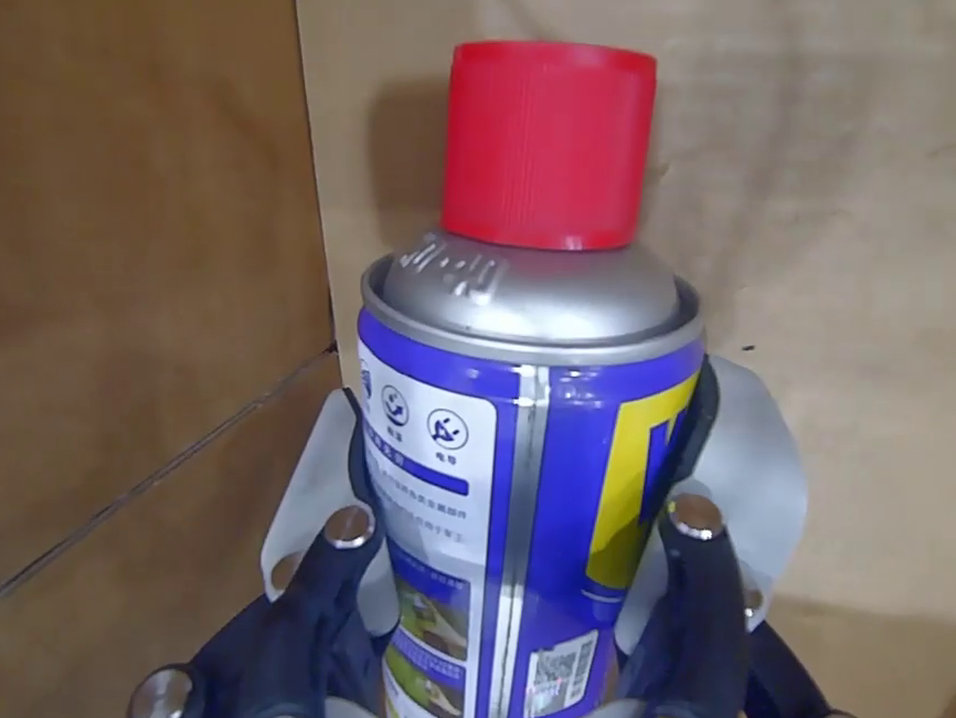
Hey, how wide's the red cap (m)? ~0.033 m
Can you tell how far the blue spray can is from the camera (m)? ~0.085 m
